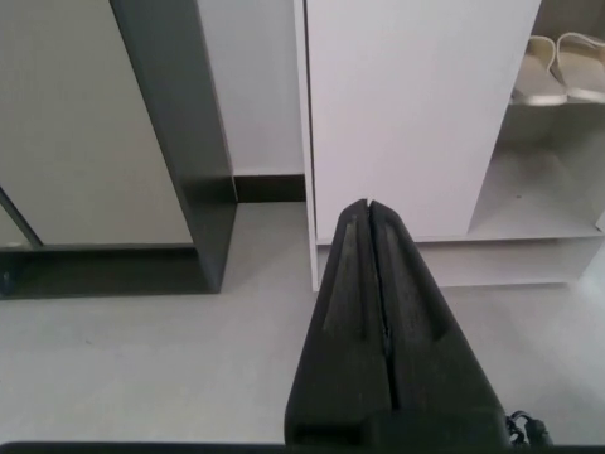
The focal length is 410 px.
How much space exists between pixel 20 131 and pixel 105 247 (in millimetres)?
235

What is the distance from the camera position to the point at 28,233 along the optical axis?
0.727 meters

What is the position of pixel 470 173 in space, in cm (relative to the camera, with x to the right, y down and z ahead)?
(26.2, -8.3, 62.4)

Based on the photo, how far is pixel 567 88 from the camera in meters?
0.581

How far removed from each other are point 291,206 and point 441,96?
0.538 metres

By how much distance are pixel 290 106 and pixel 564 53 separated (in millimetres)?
512

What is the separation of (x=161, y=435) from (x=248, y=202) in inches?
21.54

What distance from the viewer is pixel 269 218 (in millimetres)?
992

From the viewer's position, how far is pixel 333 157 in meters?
0.609

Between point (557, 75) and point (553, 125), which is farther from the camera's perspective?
point (553, 125)

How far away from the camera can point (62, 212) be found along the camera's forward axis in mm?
694

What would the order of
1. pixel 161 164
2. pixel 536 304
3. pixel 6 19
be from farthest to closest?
1. pixel 536 304
2. pixel 161 164
3. pixel 6 19

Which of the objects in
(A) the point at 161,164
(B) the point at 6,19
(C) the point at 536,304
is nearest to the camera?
(B) the point at 6,19

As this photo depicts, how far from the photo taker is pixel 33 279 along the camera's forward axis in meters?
0.864

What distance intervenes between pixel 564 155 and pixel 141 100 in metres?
0.789

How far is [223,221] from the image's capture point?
2.962ft

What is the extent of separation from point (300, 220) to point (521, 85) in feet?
1.812

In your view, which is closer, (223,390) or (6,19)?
(6,19)

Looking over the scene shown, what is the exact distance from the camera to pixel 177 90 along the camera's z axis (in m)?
0.646

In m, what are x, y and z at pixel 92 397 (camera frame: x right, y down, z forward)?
(-0.354, 0.289, 0.722)

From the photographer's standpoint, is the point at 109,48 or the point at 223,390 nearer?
the point at 109,48

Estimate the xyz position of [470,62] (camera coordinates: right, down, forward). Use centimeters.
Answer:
(21.3, -20.8, 50.7)

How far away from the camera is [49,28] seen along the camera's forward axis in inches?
19.54
